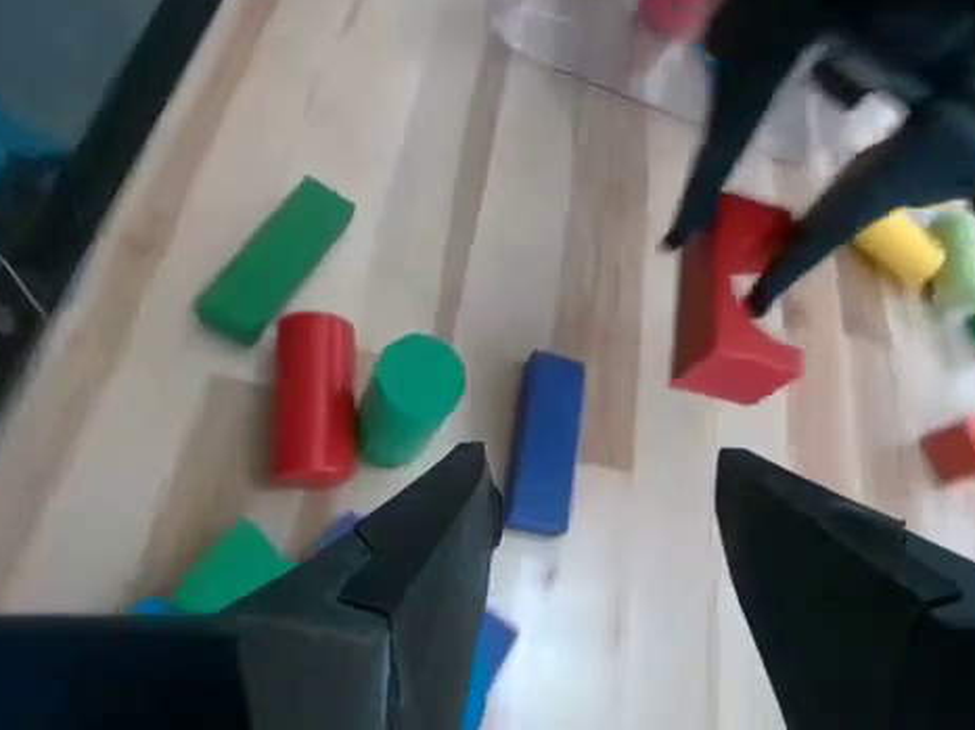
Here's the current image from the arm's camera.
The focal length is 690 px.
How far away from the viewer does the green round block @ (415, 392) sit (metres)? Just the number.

0.217

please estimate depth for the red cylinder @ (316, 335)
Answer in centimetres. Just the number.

24.5

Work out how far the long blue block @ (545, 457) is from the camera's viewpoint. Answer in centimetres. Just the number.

27.5

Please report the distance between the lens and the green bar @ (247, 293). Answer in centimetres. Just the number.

25.6

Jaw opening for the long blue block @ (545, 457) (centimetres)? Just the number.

2.8

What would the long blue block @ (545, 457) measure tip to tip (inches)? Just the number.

2.9

